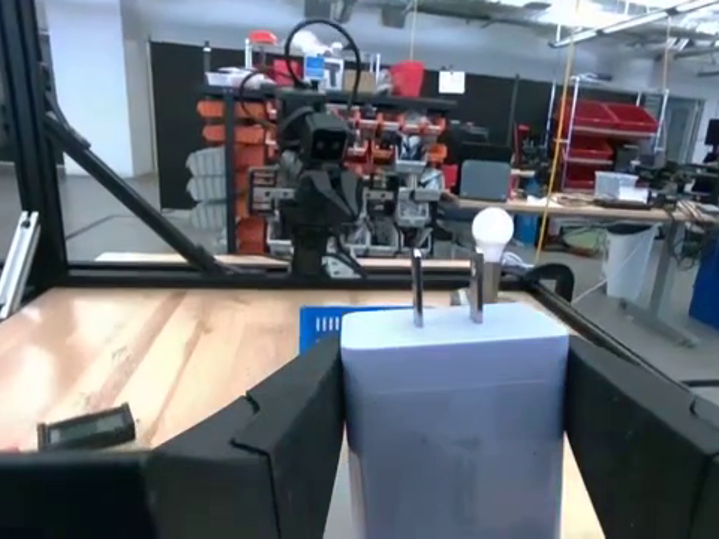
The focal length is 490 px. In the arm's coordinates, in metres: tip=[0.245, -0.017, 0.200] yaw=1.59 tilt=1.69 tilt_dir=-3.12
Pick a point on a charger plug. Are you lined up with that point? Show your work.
Charger plug: at (456, 404)
Going straight down, the gripper lands at: (450, 354)
Gap right in the image ~ 0.000 m
Gap up in the image ~ -0.017 m
Image right, in the arm's axes = (cos(yaw), sin(yaw)) = (cos(1.59), sin(1.59)) = (-0.019, 1.000)
Image up, in the arm's axes = (-sin(yaw), cos(yaw)) = (-1.000, -0.019)
Move = gap right * image right + gap up * image up = 0.000 * (-0.019, 1.000) + (-0.017) * (-1.000, -0.019) = (0.017, 0.000) m
Goal = tip + move = (0.245, -0.017) + (0.017, 0.000) = (0.262, -0.017) m
Distance to move = sqrt(0.017**2 + 0.000**2) = 0.017 m
Lined up (within 0.02 m)? 0.017 < 0.02, so yes
